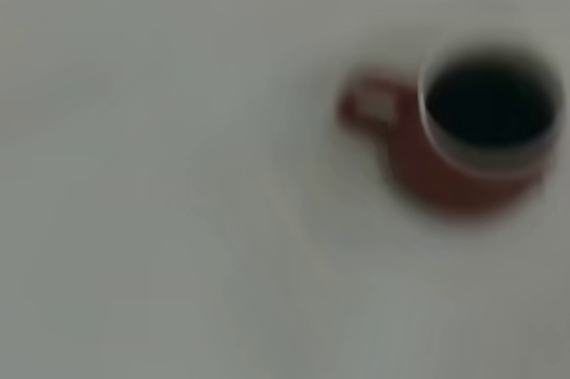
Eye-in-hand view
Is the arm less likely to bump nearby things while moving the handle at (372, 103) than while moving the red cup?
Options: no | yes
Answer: yes
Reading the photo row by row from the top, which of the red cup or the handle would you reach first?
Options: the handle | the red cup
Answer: the handle
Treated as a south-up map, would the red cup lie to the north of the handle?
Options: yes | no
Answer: yes
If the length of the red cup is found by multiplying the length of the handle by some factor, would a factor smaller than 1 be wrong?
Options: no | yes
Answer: yes
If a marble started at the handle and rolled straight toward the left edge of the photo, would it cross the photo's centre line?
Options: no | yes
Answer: yes
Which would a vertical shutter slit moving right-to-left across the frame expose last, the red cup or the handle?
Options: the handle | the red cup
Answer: the handle
